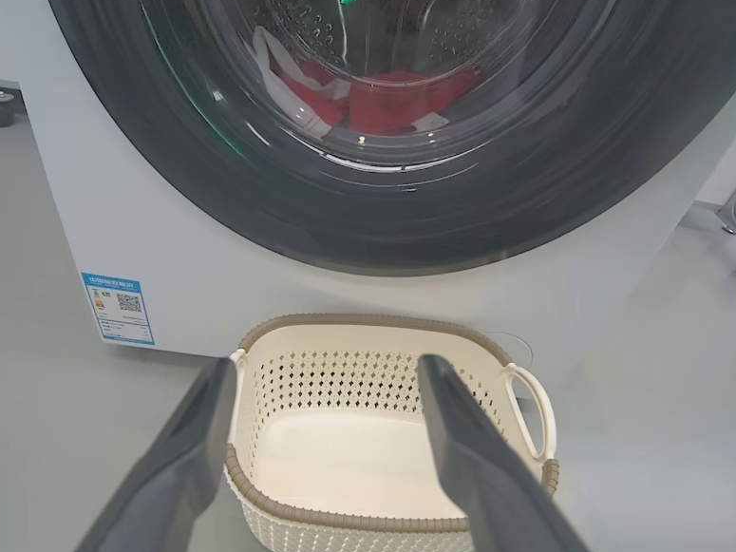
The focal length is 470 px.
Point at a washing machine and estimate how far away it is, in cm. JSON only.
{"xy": [368, 134], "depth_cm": 31.7}
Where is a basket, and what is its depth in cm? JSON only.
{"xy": [330, 455], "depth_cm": 44.3}
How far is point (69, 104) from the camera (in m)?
0.302
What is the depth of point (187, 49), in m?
0.270
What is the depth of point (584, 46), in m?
0.284
